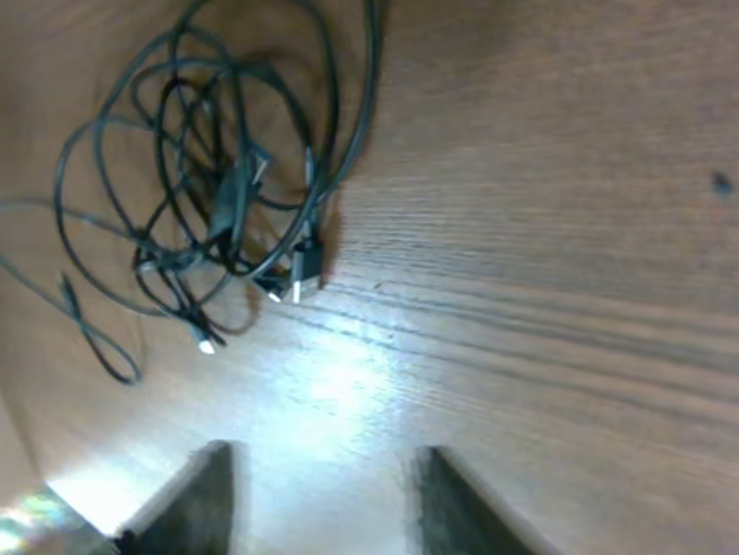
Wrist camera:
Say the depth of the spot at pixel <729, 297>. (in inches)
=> The depth is 6.0 inches.
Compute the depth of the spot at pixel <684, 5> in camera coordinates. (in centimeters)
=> 13.5 centimeters or so.
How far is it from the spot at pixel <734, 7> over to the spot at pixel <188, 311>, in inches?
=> Roughly 11.9 inches in a straight line.
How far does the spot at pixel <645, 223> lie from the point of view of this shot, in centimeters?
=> Estimated at 15.8 centimeters.
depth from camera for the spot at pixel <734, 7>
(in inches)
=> 5.1 inches or so.
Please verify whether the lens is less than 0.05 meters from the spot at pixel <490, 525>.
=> nope
